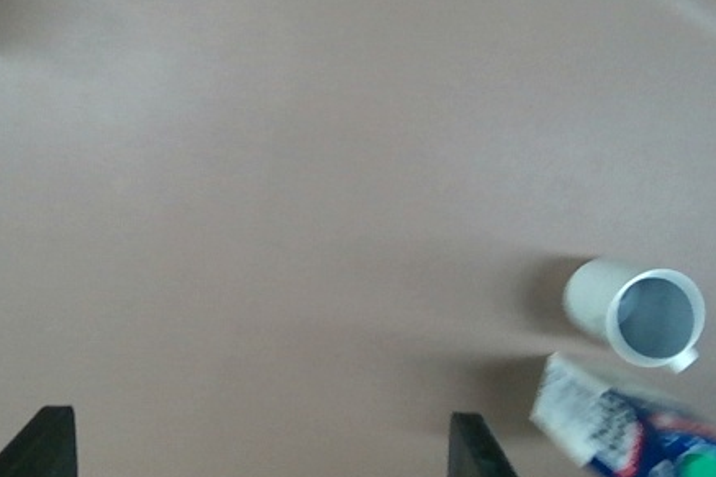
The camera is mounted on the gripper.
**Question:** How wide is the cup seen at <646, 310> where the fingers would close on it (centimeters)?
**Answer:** 8.5 centimeters

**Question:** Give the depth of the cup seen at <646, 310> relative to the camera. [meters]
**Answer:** 0.629 meters

